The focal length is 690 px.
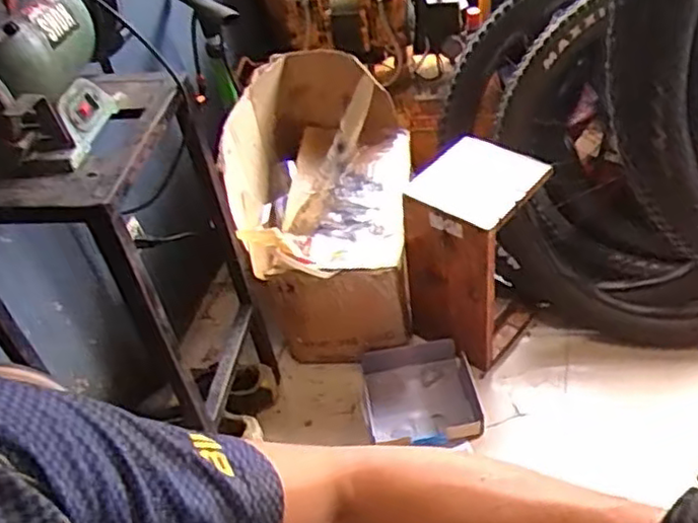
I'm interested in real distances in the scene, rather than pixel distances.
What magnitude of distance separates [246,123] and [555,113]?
61.1cm

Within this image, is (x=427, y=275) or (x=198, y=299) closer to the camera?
(x=427, y=275)

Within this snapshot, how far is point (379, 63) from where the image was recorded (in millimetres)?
1597

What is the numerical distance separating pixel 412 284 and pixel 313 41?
2.009 feet

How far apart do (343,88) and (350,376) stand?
0.583m

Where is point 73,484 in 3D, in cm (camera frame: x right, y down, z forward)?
(-10.8, 8.8, 27.9)

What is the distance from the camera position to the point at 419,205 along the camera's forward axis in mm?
1209

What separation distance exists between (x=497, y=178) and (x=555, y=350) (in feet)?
1.409

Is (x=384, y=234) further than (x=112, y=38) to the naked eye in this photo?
Yes

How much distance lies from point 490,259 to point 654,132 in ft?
2.323

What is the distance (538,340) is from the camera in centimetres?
144.0

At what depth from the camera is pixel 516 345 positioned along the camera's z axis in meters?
1.441

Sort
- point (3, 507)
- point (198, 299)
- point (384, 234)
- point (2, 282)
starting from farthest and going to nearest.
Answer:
point (198, 299) > point (384, 234) > point (2, 282) > point (3, 507)

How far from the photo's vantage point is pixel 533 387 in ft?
4.586

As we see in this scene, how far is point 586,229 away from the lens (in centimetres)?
138.1

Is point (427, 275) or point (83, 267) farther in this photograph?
point (427, 275)

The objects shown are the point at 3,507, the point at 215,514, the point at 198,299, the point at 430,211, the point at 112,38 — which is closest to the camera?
the point at 3,507

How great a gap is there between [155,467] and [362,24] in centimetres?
134.9

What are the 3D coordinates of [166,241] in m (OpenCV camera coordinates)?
(-0.335, -0.037, 1.303)

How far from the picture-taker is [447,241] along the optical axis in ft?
3.997

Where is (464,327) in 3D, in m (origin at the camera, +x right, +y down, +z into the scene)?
(0.224, 0.129, 1.338)

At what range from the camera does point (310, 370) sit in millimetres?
1427

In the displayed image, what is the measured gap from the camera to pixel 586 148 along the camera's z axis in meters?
1.443
